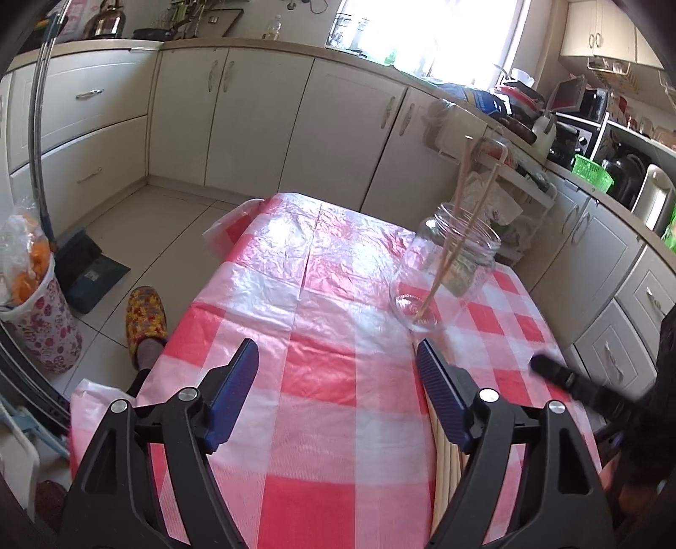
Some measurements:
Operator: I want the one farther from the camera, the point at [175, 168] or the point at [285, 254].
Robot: The point at [175, 168]
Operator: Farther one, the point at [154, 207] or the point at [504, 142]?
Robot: The point at [154, 207]
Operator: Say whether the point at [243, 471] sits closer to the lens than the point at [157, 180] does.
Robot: Yes
